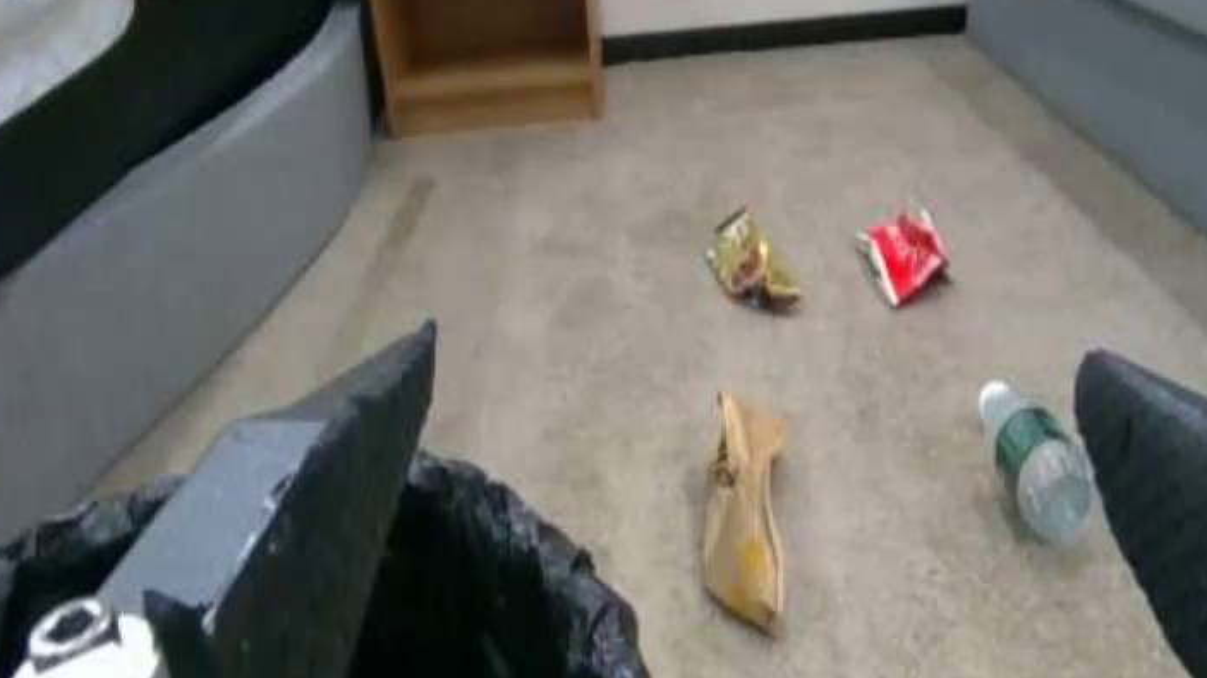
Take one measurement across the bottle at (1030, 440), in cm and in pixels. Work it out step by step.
True span ≈ 15.6 cm
Edge pixels: (1000, 381), (1078, 536)
Apparent span = √((1078 - 1000)² + (536 - 381)²) = 174 px
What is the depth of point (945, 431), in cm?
80.7
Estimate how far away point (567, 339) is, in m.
0.980
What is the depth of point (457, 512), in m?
0.294
